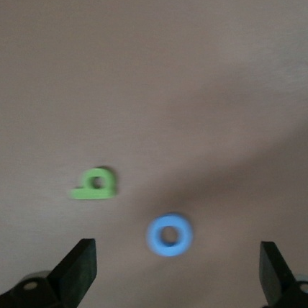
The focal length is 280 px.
| gripper lateral delta to the green letter at [94, 183] (cm) | left by 7.0 |
| fingertip plane to the green letter at [94, 183] (cm) | 6.0 |
